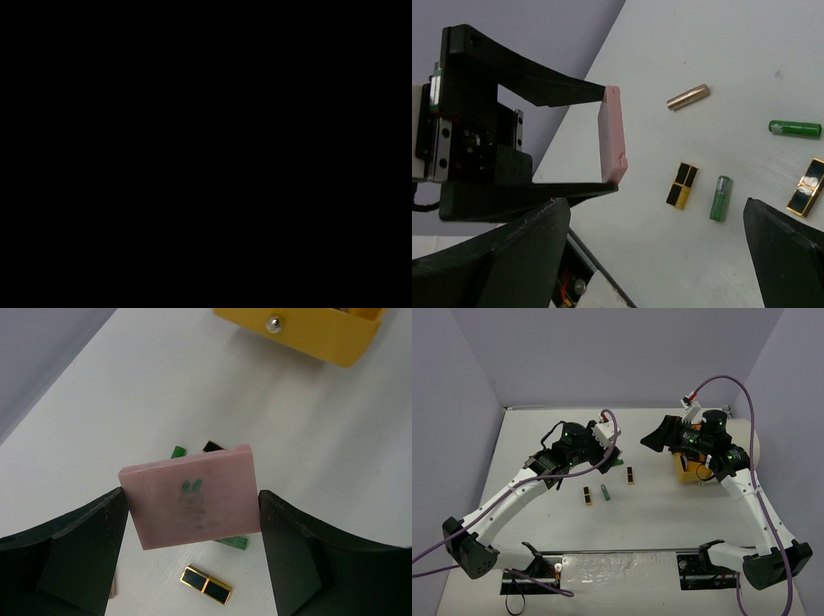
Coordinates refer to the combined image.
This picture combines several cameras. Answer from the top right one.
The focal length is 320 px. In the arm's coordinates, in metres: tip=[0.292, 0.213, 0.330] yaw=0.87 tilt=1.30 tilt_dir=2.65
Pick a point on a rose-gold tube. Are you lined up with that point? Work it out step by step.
Rose-gold tube: pixel (688, 97)
Where the gripper would land if lowered vertically: (815, 251)
Gap right in the picture ≈ -0.160 m
Gap up in the picture ≈ 0.268 m
Picture right, in the arm's axes = (cos(yaw), sin(yaw)) = (cos(0.87), sin(0.87)) = (0.645, 0.764)
Picture up, in the arm's axes = (-sin(yaw), cos(yaw)) = (-0.764, 0.645)
Move = gap right × picture right + gap up × picture up = -0.160 × (0.645, 0.764) + 0.268 × (-0.764, 0.645) = (-0.308, 0.051) m
Target = tip + move = (0.292, 0.213) + (-0.308, 0.051) = (-0.016, 0.264) m
Distance to move = √((-0.308)² + 0.051²) = 0.312 m
Lined up (within 0.02 m)? 0.312 ≥ 0.02, so no
